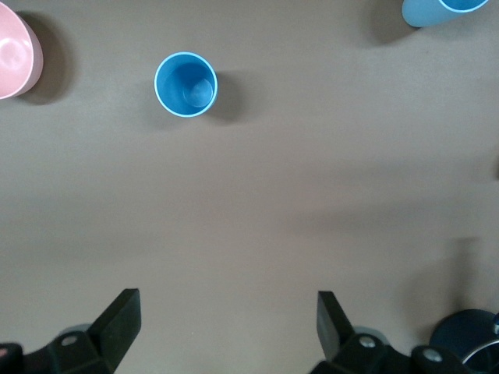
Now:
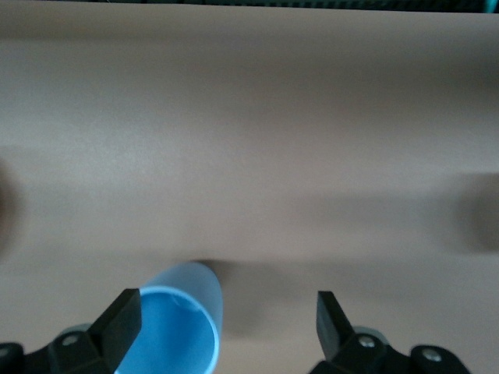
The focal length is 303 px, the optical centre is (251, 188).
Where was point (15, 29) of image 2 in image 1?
out of view
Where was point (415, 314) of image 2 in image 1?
[335, 91]
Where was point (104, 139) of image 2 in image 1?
out of view
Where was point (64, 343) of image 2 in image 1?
on the gripper
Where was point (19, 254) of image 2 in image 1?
[79, 85]
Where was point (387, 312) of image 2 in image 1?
[318, 92]
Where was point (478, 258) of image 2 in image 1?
[371, 49]
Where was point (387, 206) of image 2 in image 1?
[311, 21]
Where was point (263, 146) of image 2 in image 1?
out of view
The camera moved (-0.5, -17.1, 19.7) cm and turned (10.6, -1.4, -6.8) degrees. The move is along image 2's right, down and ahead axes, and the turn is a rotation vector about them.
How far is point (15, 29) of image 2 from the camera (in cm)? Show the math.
Match in image 1: out of view, so can't triangulate
Depth by eye ≈ 29.6 cm
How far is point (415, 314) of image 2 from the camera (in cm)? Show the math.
Match in image 1: (335, 91)
Lens distortion: small
Corrected for the turn = (335, 91) rotated by (-10.6, 1.4, 6.8) degrees = (347, 160)
Shift in y = 160 - 314 = -154 px
Pixels from centre = 160 - 188 = -28 px
Depth = (focal length · move down - pixels from centre · move ahead) / shift = (303 · (-17.1) - (-28) · 19.7) / (-154) = (-5181.3 - (-551.6)) / (-154) = -4629.7 / (-154) = 30.1 cm
